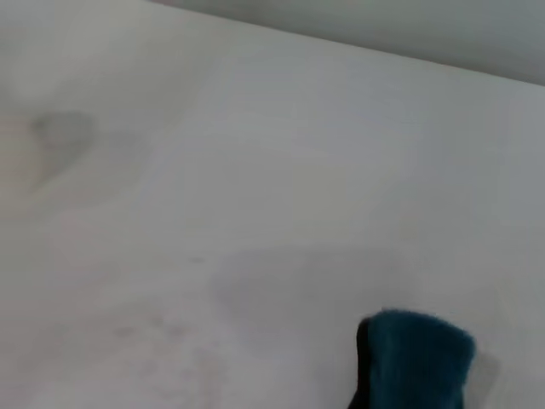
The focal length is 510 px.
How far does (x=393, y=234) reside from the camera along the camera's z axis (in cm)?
29.2

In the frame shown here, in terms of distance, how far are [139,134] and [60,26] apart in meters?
0.20

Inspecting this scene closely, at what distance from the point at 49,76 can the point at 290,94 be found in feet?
0.72

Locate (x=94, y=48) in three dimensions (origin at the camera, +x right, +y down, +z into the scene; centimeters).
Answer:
(-16.4, -14.0, 46.3)

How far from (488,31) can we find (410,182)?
0.15 metres

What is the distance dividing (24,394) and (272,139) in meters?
0.21

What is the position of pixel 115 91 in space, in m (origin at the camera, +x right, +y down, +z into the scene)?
(-0.131, -0.092, 0.419)

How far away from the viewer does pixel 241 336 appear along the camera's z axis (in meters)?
0.27

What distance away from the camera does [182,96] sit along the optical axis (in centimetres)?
40.0

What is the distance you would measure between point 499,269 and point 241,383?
0.14m

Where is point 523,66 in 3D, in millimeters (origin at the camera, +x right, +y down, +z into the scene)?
(185, -106, 394)

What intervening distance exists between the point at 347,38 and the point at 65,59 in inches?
9.79

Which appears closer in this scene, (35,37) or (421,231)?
(421,231)

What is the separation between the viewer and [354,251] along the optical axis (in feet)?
0.95

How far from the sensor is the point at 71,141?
0.39 meters

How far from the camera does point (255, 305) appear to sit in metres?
0.28

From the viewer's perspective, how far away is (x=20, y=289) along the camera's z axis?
30.8cm

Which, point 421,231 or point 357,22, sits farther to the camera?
point 357,22

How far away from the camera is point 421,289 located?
269 mm

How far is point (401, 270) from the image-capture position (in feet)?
0.91
